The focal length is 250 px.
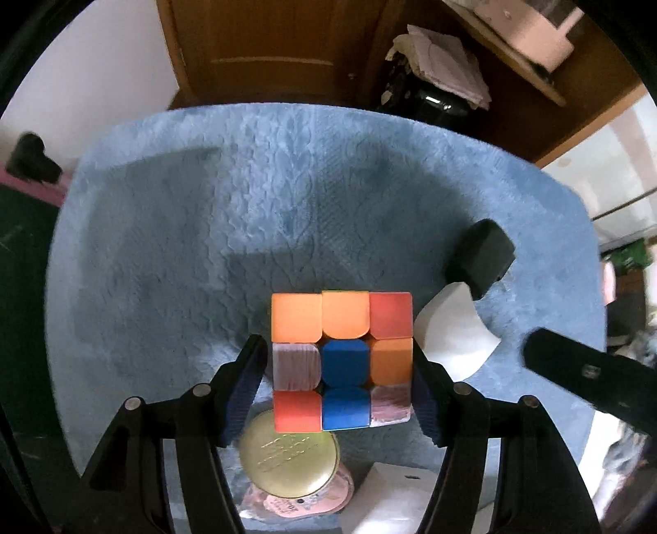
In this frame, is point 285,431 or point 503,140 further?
point 503,140

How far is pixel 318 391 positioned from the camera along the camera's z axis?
8.6 cm

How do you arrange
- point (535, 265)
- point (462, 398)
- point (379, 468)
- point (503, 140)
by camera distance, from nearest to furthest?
point (462, 398) < point (379, 468) < point (535, 265) < point (503, 140)

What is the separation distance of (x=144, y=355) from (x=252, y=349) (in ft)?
0.274

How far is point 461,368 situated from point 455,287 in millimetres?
50

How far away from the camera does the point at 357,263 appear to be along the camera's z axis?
0.150m

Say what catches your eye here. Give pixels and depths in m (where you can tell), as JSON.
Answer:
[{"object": "blue fleece table cover", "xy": [205, 247], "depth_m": 0.136}, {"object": "colourful puzzle cube", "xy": [342, 362], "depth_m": 0.088}, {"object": "wooden door", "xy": [267, 45]}, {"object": "round gold-lidded tin", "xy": [290, 460], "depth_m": 0.100}]

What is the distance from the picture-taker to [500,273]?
14.2cm

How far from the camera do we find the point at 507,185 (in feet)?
0.619

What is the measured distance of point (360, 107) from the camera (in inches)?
37.94

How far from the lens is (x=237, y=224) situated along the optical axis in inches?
5.56

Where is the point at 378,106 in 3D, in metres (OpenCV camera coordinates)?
(0.198, -0.677, 0.840)

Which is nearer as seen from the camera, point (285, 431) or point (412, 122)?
point (285, 431)

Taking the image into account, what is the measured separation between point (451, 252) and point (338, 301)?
111 mm

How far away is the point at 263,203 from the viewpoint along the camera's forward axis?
0.479 feet

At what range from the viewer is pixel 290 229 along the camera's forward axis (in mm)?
146

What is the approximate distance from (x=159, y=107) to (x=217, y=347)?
114.8cm

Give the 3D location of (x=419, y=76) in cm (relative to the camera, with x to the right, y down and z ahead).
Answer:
(26.4, -57.9, 53.1)
